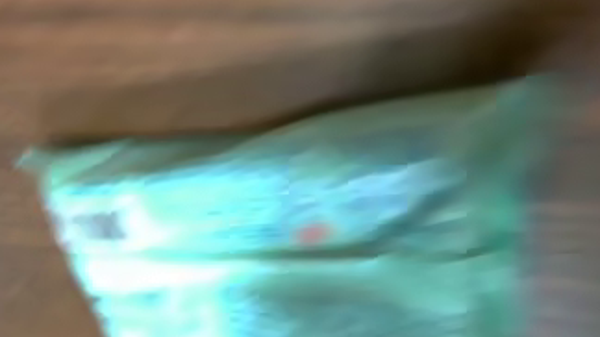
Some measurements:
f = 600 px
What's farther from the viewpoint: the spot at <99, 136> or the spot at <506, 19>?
The spot at <99, 136>.
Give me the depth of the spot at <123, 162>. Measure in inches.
6 inches.
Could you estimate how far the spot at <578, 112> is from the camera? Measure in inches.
5 inches.
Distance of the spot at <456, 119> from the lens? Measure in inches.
4 inches.
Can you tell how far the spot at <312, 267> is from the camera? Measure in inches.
5 inches.
